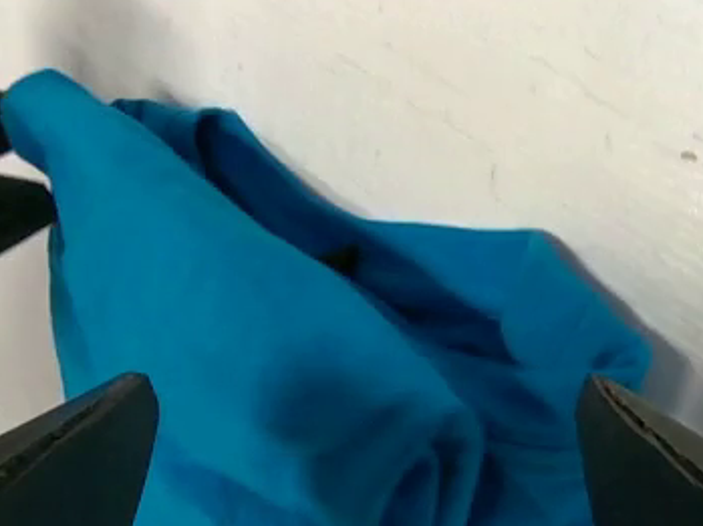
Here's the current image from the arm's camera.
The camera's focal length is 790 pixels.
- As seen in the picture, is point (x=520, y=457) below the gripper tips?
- yes
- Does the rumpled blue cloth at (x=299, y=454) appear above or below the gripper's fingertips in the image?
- below
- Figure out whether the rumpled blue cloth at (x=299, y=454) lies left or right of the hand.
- left
